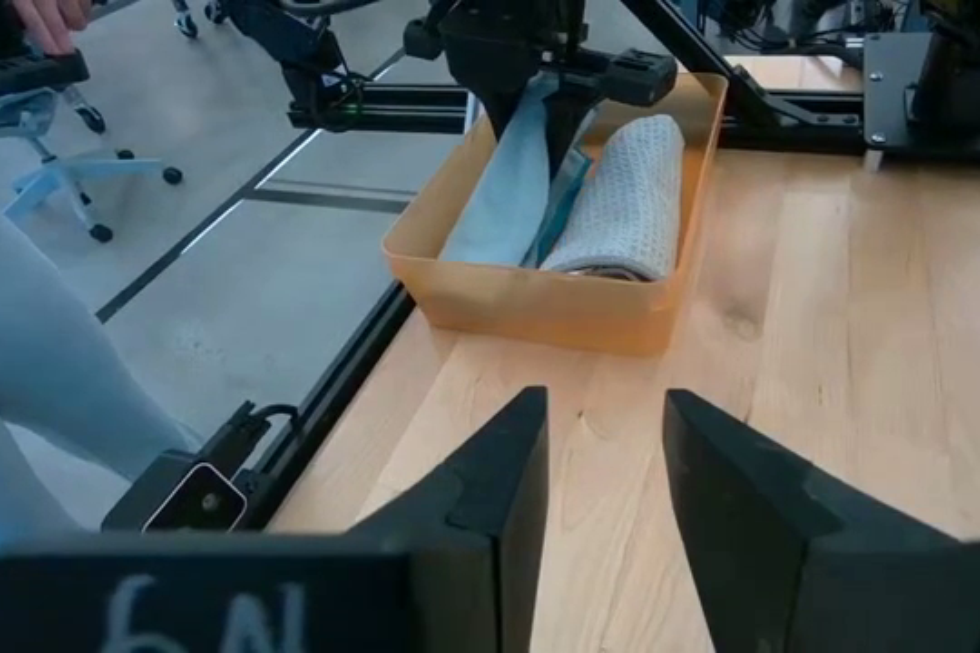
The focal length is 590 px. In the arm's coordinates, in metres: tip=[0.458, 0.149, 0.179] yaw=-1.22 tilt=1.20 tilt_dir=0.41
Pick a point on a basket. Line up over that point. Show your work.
Basket: at (570, 300)
Where the gripper would land: below the picture
Offset right in the picture ≈ -0.019 m
Offset up in the picture ≈ 0.190 m
Picture right, in the arm's axes = (cos(yaw), sin(yaw)) = (cos(-1.22), sin(-1.22)) = (0.344, -0.939)
Picture up, in the arm's axes = (-sin(yaw), cos(yaw)) = (0.939, 0.344)
Move = offset right × picture right + offset up × picture up = -0.019 × (0.344, -0.939) + 0.190 × (0.939, 0.344) = (0.172, 0.083) m
Target = tip + move = (0.458, 0.149) + (0.172, 0.083) = (0.630, 0.232) m
Distance to move = √(0.172² + 0.083²) = 0.191 m
Lined up before moving (within 0.02 m)? 0.191 ≥ 0.02, so no
